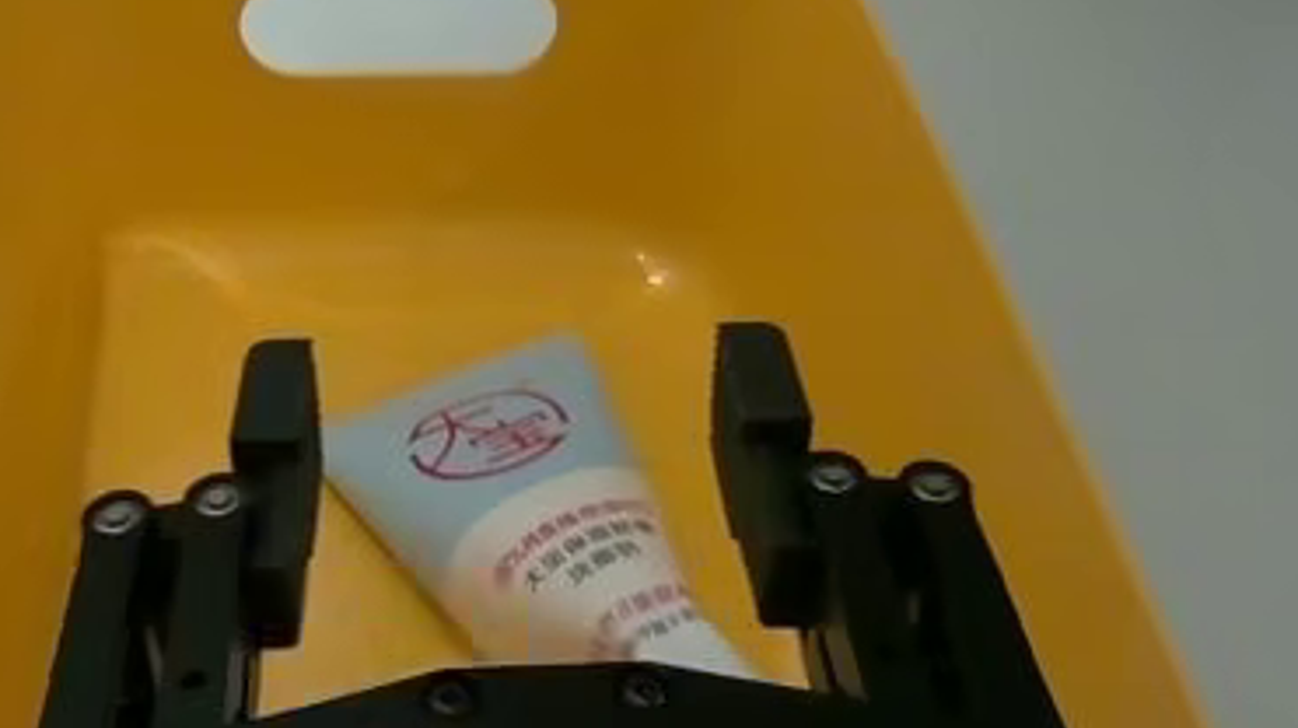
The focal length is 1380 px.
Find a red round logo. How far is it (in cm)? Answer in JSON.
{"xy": [498, 432], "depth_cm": 32.7}
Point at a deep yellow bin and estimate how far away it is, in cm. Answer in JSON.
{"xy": [127, 204], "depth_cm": 38.3}
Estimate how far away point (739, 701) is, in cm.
11.8
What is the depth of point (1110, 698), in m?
0.216
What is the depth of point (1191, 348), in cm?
40.2
